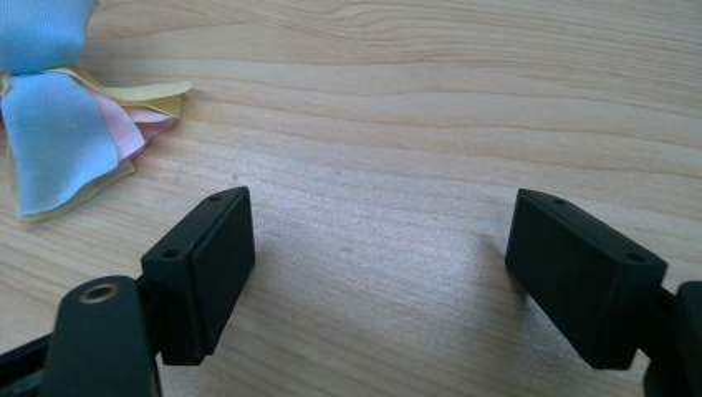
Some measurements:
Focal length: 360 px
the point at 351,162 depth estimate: 11.8 cm
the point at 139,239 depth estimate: 10.6 cm
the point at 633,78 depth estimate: 13.6 cm
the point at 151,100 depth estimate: 11.8 cm
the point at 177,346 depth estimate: 6.3 cm
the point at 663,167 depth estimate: 11.7 cm
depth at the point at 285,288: 9.9 cm
